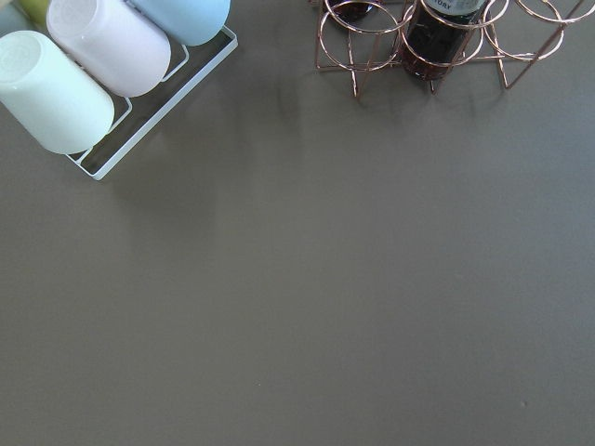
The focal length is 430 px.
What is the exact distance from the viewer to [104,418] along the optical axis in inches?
15.78

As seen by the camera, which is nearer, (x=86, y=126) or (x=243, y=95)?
(x=86, y=126)

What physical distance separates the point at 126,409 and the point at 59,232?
187 millimetres

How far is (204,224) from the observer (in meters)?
0.44

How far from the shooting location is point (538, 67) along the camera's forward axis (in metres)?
0.46

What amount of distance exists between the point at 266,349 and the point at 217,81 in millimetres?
287

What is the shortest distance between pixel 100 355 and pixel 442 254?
344mm

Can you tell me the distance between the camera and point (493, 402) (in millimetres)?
395

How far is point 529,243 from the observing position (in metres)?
0.42

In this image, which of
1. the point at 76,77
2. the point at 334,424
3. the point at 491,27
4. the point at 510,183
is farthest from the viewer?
the point at 491,27

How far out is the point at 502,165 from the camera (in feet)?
1.45

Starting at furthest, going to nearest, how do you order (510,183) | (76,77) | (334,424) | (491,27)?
1. (491,27)
2. (510,183)
3. (334,424)
4. (76,77)

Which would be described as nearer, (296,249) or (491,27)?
(296,249)

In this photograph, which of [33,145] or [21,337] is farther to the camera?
[33,145]

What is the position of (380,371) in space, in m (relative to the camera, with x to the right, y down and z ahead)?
(0.077, 0.136, 0.403)

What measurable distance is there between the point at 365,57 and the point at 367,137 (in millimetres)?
94

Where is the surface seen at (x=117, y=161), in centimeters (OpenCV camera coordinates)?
(-18.8, -6.7, 45.0)

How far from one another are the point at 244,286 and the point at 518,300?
26.3 centimetres

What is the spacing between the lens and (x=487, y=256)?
423 mm

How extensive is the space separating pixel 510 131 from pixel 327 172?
0.20 m

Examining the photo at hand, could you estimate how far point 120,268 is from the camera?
1.408 ft

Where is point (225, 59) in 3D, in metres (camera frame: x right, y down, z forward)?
(-0.079, -0.182, 0.474)

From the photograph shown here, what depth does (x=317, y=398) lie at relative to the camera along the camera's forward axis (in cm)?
40.0
